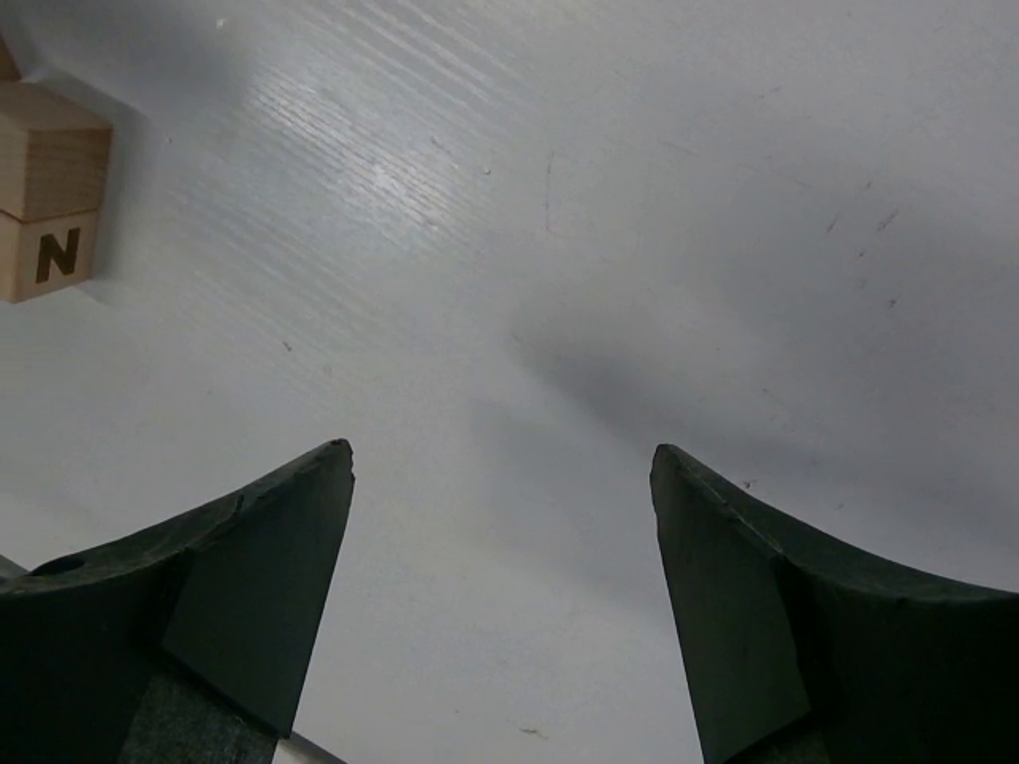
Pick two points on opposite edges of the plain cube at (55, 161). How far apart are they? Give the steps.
Physical size: about 3.6 cm
Edges: (55, 94), (55, 215)
Apparent size = 215 - 94 = 121 px
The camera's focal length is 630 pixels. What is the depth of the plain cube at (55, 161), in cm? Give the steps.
Distance = focal length * physical size / apparent size = 630 * 3.6 / 121 = 18.7 cm
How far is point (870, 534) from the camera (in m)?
0.203
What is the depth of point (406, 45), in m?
0.172
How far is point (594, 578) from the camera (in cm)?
23.4
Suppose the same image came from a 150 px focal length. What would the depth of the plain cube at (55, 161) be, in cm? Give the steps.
Distance = focal length * physical size / apparent size = 150 * 3.6 / 121 = 4.5 cm
